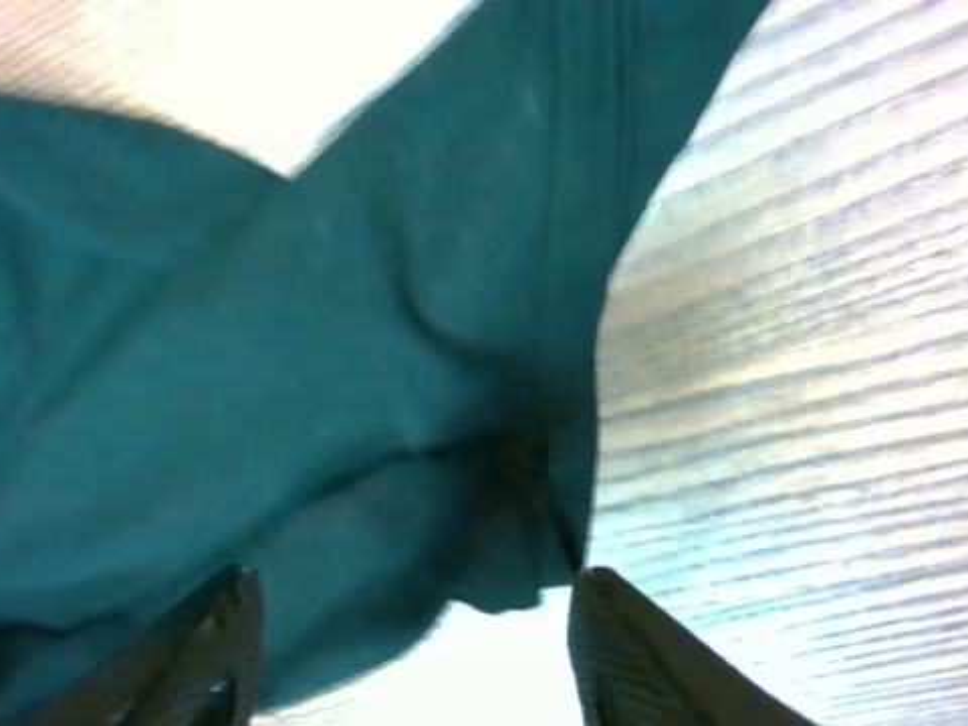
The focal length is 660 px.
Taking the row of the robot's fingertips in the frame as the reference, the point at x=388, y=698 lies below it.
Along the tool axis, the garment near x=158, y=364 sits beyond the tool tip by 5.4 in.
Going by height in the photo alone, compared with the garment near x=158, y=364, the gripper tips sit lower.
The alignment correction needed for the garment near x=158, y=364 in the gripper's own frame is 3.6 in left and 1.0 in down.
